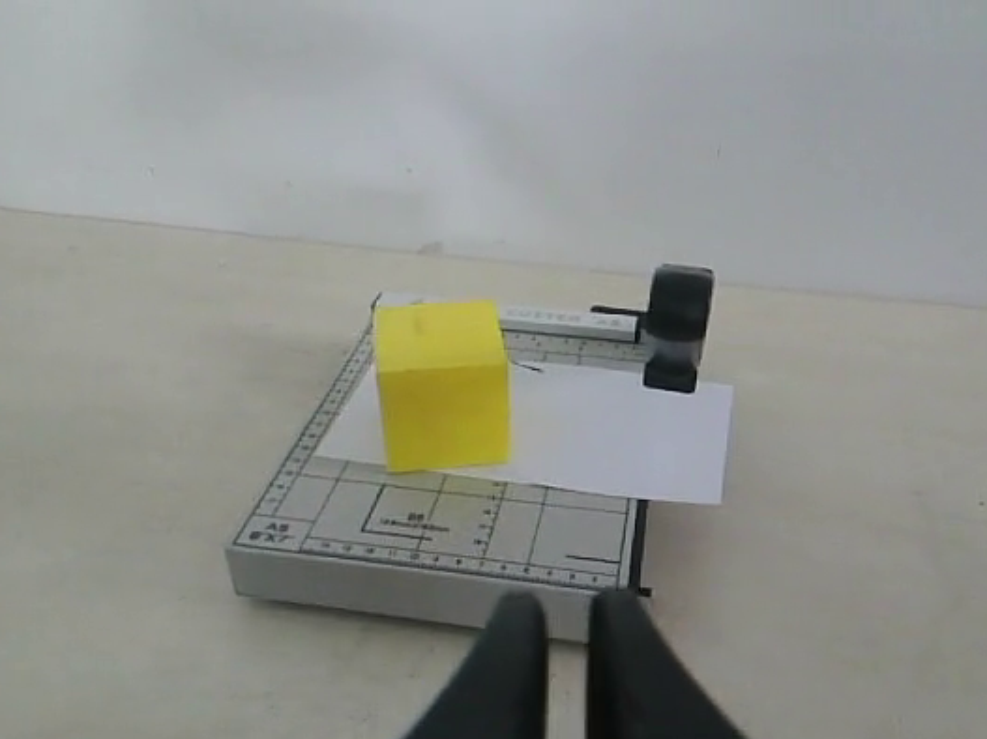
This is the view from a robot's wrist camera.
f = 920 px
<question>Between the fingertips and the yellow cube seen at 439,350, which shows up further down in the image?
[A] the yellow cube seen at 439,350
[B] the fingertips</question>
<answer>B</answer>
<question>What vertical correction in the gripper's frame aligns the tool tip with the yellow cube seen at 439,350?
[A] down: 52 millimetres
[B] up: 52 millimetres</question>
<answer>A</answer>
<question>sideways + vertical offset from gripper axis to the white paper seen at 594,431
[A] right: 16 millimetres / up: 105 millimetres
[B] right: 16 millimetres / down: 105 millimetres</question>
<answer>B</answer>
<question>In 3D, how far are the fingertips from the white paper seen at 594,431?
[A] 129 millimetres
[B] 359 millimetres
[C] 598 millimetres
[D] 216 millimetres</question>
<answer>B</answer>
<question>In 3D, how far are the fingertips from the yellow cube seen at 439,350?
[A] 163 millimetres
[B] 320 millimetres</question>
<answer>B</answer>
